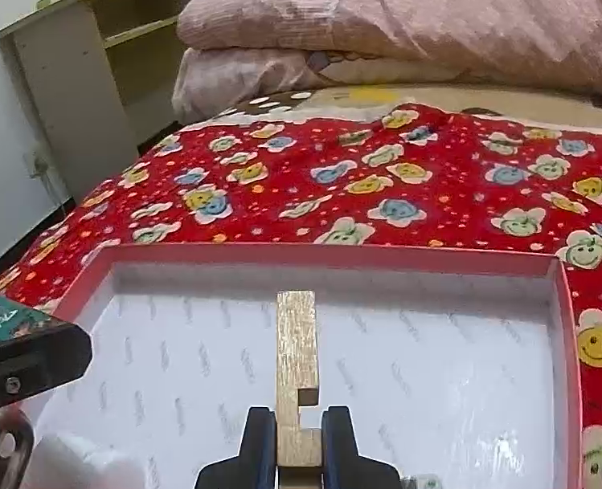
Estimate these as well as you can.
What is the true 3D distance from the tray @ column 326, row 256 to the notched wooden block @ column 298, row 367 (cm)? As the crow flies, the tray @ column 326, row 256 to the notched wooden block @ column 298, row 367 is 14.0 cm.
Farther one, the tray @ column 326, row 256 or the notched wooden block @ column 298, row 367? Between the tray @ column 326, row 256 and the notched wooden block @ column 298, row 367, the more distant from the lens is the tray.
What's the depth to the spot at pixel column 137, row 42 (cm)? The spot at pixel column 137, row 42 appears at a camera distance of 164.9 cm.
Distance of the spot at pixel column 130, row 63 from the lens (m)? The spot at pixel column 130, row 63 has a depth from the camera of 1.639 m.
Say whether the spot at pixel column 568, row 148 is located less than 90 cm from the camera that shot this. Yep
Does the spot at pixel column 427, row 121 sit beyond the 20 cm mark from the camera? Yep
